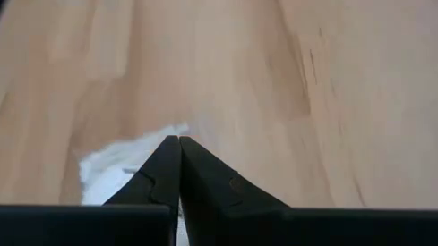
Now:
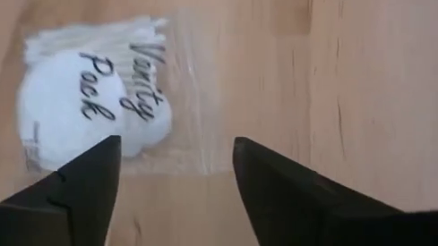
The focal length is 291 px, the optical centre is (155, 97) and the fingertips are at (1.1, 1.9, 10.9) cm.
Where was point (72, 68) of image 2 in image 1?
[118, 182]
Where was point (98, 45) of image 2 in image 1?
[137, 157]
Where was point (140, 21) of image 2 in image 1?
[166, 129]
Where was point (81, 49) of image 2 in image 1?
[123, 164]
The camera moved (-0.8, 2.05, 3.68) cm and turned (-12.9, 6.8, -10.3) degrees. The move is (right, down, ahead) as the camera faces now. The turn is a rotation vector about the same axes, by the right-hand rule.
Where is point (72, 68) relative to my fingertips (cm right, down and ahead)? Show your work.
Match in image 1: (118, 182)
Lens distortion: small
With the camera's turn undone = (118, 182) rotated by (12.9, -6.8, 10.3) degrees = (76, 105)
Parallax in y = 105 − 68 = 37 px
Pixels from centre = 105 − 97 = 8 px
Depth = (focal length × move down − pixels from centre × move ahead) / parallax = (291 × 2.05 − 8 × 3.68) / 37 = (596.55 − 29.44) / 37 = 567.11 / 37 = 15.3 cm
Right of the camera = (x − centre x) × depth / focal length = (72 − 155) × 15.3 / 291 = -4.4 cm
Down from the camera = (y − centre y) × depth / focal length = (68 − 97) × 15.3 / 291 = -1.5 cm
From the fingertips = (right, down, depth) − fingertips = (-4.4, -1.5, 15.3) − (1.1, 1.9, 10.9) = (-5.5, -3.4, 4.4) cm
If I closed now, would that point be between the fingertips? no
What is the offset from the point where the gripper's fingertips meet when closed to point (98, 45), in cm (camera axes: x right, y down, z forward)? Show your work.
Match in image 1: (137, 157)
Lens distortion: small
With the camera's turn undone = (137, 157) rotated by (12.9, -6.8, 10.3) degrees = (98, 84)
Parallax in y = 84 − 45 = 39 px
Pixels from centre = 84 − 97 = -13 px
Depth = (focal length × move down − pixels from centre × move ahead) / parallax = (291 × 2.05 − (-13) × 3.68) / 39 = (596.55 − (-47.84)) / 39 = 644.39 / 39 = 16.5 cm
Right of the camera = (x − centre x) × depth / focal length = (98 − 155) × 16.5 / 291 = -3.2 cm
Down from the camera = (y − centre y) × depth / focal length = (45 − 97) × 16.5 / 291 = -2.9 cm
From the fingertips = (right, down, depth) − fingertips = (-3.2, -2.9, 16.5) − (1.1, 1.9, 10.9) = (-4.3, -4.8, 5.6) cm
If I closed now, would that point be between the fingertips? no
